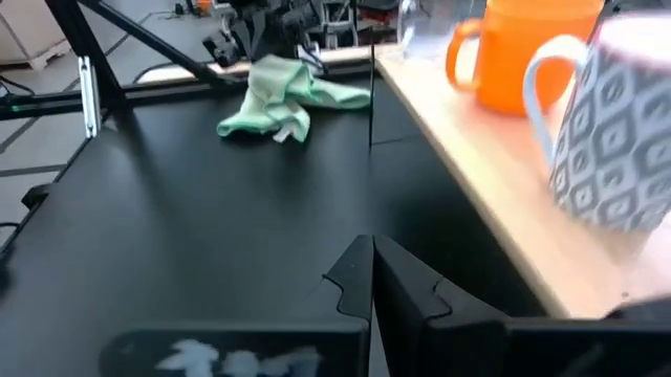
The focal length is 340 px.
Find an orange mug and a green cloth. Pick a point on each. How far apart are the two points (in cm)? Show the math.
Orange mug: at (520, 24), depth ≈ 26.5 cm
Green cloth: at (285, 88), depth ≈ 57.6 cm
Gap across the image ≈ 23.6 cm
Depth gap = 57.6 − 26.5 = 31.1 cm
Total distance = √(gap across the image² + depth gap²) = √(23.6² + 31.1²) = 39.0 cm
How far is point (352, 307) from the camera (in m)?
0.061
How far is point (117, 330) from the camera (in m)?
0.335
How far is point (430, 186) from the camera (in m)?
0.461
